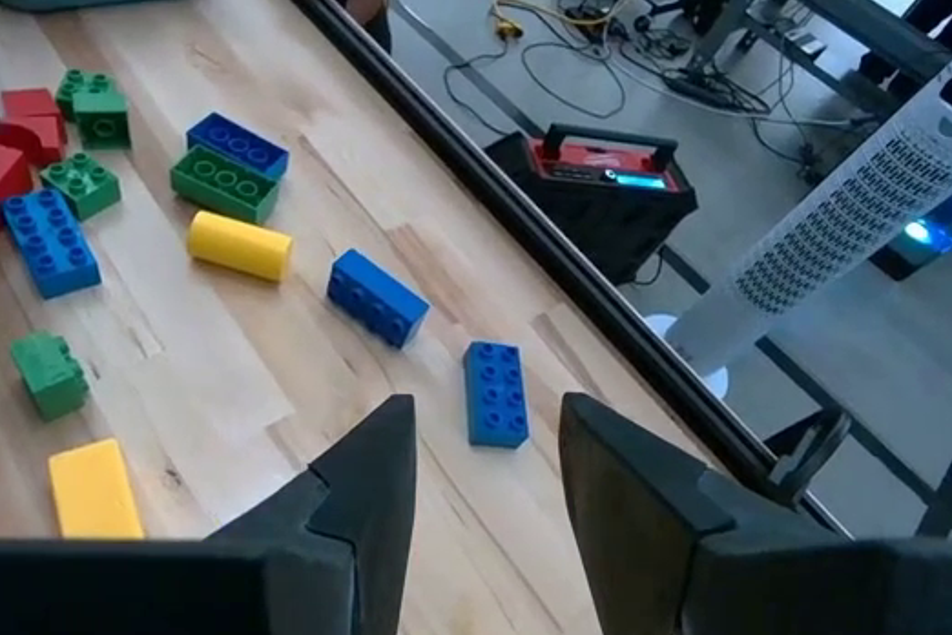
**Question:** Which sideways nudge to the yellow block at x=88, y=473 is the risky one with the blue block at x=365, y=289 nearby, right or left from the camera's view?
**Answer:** right

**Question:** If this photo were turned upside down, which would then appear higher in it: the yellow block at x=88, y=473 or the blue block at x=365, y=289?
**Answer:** the yellow block

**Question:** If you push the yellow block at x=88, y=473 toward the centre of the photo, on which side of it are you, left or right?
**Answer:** left

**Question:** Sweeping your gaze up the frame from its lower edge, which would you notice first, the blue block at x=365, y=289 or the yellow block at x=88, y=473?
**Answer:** the yellow block

